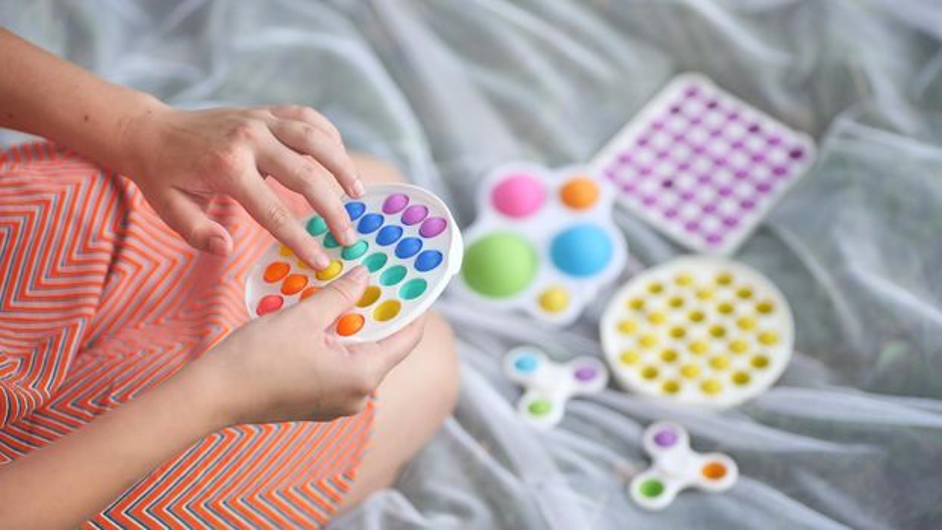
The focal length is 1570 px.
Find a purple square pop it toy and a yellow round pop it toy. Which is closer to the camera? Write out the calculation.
Purple square pop it toy: pixel (703, 164), depth ≈ 114.0 cm
Yellow round pop it toy: pixel (698, 332), depth ≈ 103.2 cm
Comparison: 103.2 < 114.0
Closer: yellow round pop it toy
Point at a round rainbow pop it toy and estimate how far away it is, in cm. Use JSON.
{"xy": [383, 249], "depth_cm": 85.6}
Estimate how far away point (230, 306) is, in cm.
91.3
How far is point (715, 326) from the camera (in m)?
1.033
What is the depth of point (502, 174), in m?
1.125
